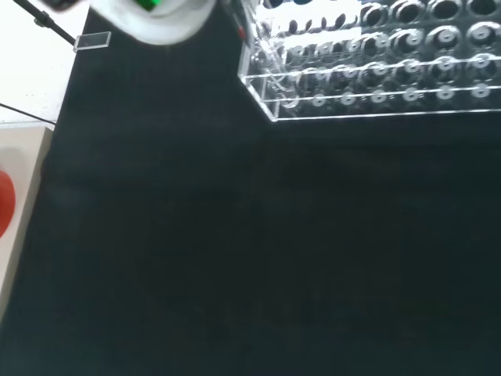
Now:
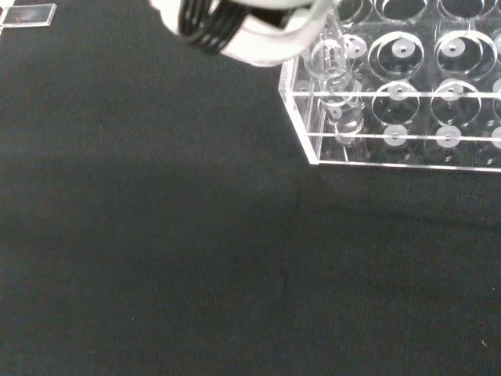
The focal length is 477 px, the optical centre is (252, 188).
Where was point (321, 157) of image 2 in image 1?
[278, 116]
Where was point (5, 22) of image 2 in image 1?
[78, 46]
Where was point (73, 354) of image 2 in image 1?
[136, 244]
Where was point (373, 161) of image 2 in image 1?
[310, 116]
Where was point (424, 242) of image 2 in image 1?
[334, 160]
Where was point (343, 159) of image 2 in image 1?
[291, 116]
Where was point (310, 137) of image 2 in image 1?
[266, 103]
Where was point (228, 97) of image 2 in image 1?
[222, 84]
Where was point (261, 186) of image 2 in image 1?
[242, 137]
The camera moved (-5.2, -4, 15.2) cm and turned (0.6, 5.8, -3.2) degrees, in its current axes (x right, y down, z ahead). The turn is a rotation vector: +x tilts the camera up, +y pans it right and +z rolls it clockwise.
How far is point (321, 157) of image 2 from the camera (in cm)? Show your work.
Match in image 1: (278, 116)
Lens distortion: small
Without the rotation = (278, 116) rotated by (-0.6, -5.8, 3.2) degrees = (234, 121)
Shift in x = 234 - 321 = -87 px
Pixels from centre = 234 - 252 = -18 px
Depth = (focal length * move right - pixels from centre * move ahead) / shift = (477 * (-5.2) - (-18) * 15.2) / (-87) = (-2480.4 - (-273.6)) / (-87) = -2206.8 / (-87) = 25.4 cm
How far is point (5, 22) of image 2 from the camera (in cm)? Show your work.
Match in image 1: (78, 46)
Lens distortion: small
Without the rotation = (78, 46) rotated by (-0.6, -5.8, 3.2) degrees = (30, 34)
Shift in x = 30 - 5 = 25 px
Pixels from centre = 30 - 252 = -222 px
Depth = (focal length * move right - pixels from centre * move ahead) / shift = (477 * (-5.2) - (-222) * 15.2) / 25 = (-2480.4 - (-3374.4)) / 25 = 894 / 25 = 35.8 cm
